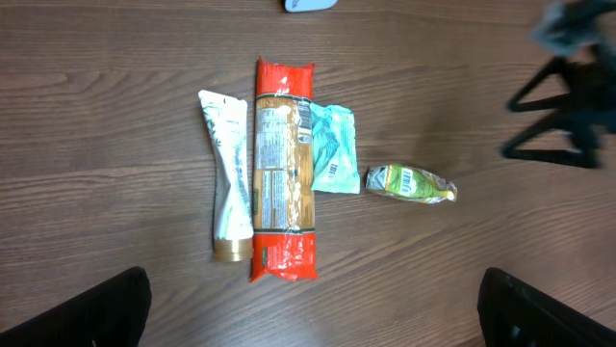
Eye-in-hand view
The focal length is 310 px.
Prompt: Estimate the offset from the camera to the white tube in mm, expressed along x right, y down, z forward.
Response: (-106, -82, 399)

Prompt: Where in 3D space is the green packet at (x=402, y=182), relative to the camera? Use the camera axes x right, y down, z forward and give the answer in mm.
Response: (133, 12, 444)

